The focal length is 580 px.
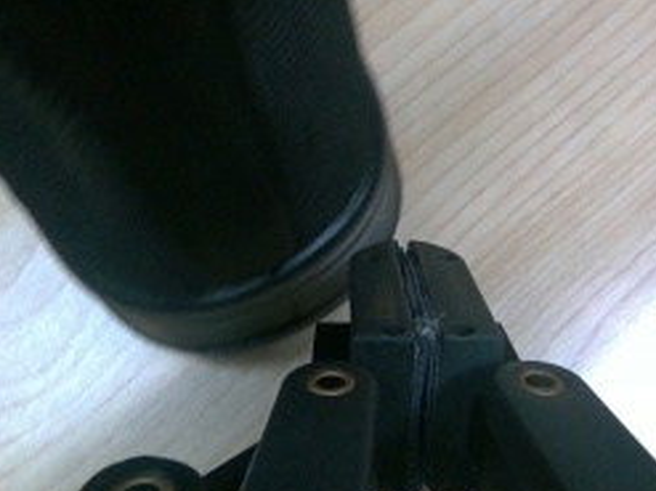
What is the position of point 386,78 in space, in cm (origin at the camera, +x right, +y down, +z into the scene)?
(1.7, -4.7, 16.3)

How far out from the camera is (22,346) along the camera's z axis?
148mm

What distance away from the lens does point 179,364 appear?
0.144 metres

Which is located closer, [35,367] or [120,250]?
[120,250]

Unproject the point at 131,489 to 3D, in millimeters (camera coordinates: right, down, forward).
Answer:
(-21, 26, 60)

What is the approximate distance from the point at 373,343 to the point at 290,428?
0.019 meters

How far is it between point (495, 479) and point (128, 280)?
80mm

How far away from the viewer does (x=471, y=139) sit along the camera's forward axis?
0.156m

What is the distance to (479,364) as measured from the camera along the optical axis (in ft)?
0.259

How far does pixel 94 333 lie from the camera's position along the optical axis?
148mm

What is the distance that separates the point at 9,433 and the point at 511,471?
12.6 cm

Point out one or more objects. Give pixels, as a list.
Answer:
- black shoe (184, 155)

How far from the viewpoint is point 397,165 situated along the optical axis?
153 mm

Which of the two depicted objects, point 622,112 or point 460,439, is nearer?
point 460,439

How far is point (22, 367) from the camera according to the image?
14.7 cm

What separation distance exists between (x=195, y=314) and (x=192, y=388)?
0.030 metres

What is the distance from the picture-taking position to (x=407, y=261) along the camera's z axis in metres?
0.104
